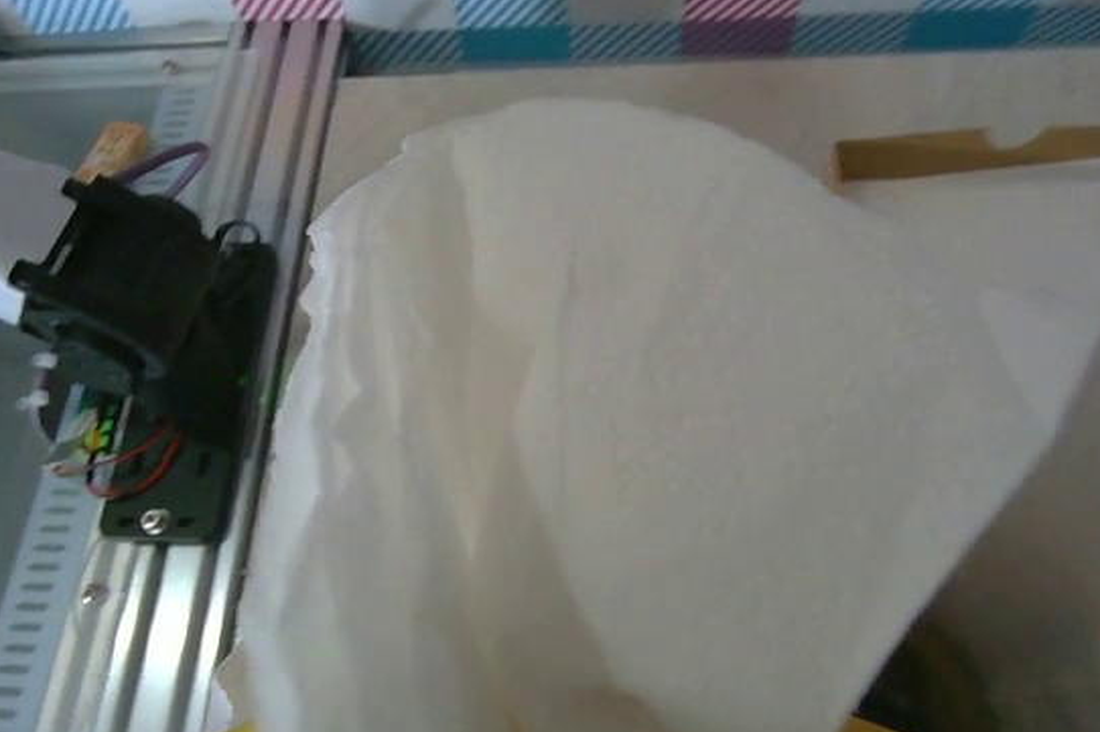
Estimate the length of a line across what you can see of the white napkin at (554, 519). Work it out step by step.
True size ~ 5.7 cm
Endpoints: (289, 384), (869, 681)
Size in the image = sqrt((869 - 289)**2 + (681 - 384)**2) = 652 px
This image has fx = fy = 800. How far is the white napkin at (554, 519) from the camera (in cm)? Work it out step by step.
Depth = focal length * true size / size in the image = 800 * 5.7 / 652 = 7.0 cm
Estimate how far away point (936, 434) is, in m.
0.066
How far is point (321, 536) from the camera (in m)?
0.066
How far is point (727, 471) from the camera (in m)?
0.067
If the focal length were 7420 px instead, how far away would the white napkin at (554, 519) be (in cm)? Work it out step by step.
Depth = focal length * true size / size in the image = 7420 * 5.7 / 652 = 64.9 cm
